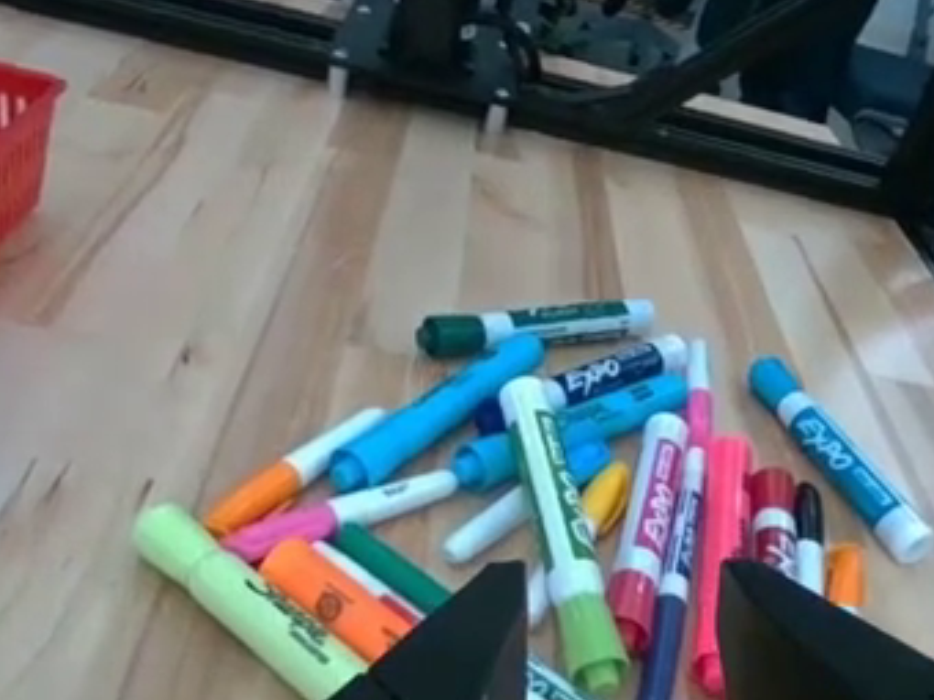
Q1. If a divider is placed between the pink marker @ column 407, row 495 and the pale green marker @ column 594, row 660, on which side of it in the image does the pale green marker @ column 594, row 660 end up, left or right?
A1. right

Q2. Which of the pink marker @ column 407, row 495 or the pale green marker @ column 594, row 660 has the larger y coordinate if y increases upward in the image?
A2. the pink marker

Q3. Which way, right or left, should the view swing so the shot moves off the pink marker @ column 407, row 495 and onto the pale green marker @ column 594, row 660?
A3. right

